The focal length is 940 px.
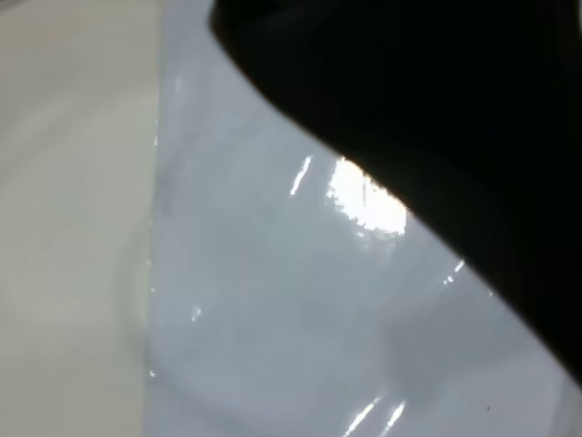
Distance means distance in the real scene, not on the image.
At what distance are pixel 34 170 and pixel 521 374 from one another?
19.3 centimetres

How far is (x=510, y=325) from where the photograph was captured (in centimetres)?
26.2

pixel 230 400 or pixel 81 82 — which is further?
pixel 81 82

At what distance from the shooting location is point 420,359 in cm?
26.7

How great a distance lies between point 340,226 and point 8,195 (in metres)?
0.14

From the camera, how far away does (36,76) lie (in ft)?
1.20

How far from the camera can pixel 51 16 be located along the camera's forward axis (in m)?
0.38

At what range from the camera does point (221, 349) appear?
0.29 metres

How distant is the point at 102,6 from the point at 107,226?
93 mm

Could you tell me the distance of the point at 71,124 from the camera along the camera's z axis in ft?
1.15

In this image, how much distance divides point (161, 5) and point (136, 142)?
0.06 m

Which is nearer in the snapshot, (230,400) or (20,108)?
(230,400)

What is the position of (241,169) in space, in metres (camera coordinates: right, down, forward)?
(-0.016, -0.016, 0.314)

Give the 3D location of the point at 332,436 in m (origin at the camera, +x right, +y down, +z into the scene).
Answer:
(0.012, 0.063, 0.268)

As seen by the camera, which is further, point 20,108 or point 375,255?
point 20,108

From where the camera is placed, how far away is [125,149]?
0.34m

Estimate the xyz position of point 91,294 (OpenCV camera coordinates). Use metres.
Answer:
(-0.068, 0.026, 0.319)

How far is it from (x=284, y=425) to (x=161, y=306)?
0.200 feet

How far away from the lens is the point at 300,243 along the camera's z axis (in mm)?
295

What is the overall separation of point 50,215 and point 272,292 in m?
0.10

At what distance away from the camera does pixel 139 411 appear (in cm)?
29.5
